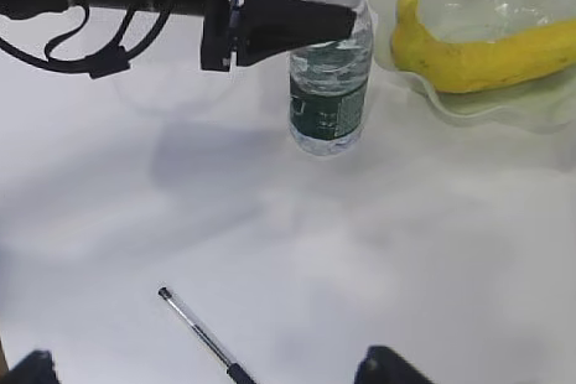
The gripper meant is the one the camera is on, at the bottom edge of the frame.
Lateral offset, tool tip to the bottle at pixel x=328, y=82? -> right by 9.9 centimetres
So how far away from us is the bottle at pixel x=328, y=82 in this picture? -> around 44.7 centimetres
